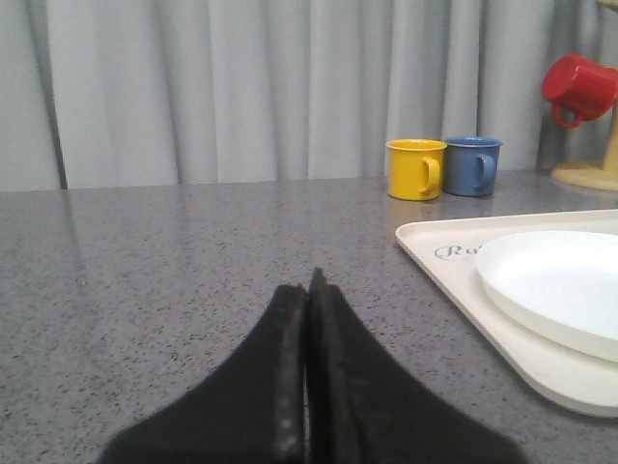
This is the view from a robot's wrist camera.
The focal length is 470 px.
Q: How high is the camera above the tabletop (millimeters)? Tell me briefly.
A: The camera is at 167 mm.
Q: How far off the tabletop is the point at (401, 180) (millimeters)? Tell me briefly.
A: Its height is 26 mm.
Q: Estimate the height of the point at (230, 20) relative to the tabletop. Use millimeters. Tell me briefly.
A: Its height is 222 mm.
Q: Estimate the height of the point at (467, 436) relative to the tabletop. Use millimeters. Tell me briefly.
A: It's 122 mm up.
